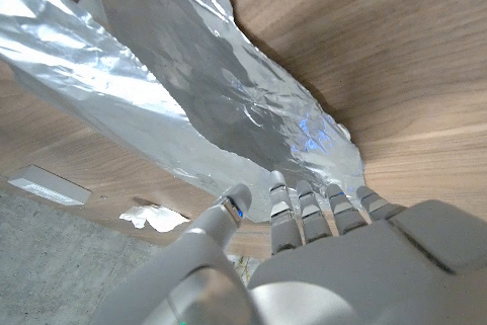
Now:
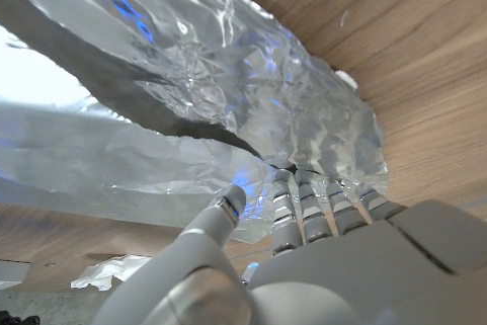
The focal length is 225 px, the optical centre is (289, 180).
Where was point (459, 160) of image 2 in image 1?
[410, 203]
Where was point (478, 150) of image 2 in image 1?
[422, 200]
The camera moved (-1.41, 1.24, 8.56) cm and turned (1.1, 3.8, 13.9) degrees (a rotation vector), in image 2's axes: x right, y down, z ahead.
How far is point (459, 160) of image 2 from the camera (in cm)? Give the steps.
Match in image 1: (410, 203)
Lens distortion: small
With the camera's turn undone = (410, 203) rotated by (-1.1, -3.8, -13.9) degrees = (394, 179)
Parallax in x = 394 − 459 = -65 px
Pixels from centre = 394 − 289 = 105 px
Depth = (focal length × move right − pixels from centre × move ahead) / parallax = (225 × (-1.41) − 105 × 8.56) / (-65) = (-317.25 − 898.8) / (-65) = -1216.05 / (-65) = 18.7 cm
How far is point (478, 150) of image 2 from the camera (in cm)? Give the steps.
Match in image 1: (422, 200)
Lens distortion: small
With the camera's turn undone = (422, 200) rotated by (-1.1, -3.8, -13.9) degrees = (404, 174)
Parallax in x = 404 − 478 = -74 px
Pixels from centre = 404 − 289 = 115 px
Depth = (focal length × move right − pixels from centre × move ahead) / parallax = (225 × (-1.41) − 115 × 8.56) / (-74) = (-317.25 − 984.4) / (-74) = -1301.65 / (-74) = 17.6 cm
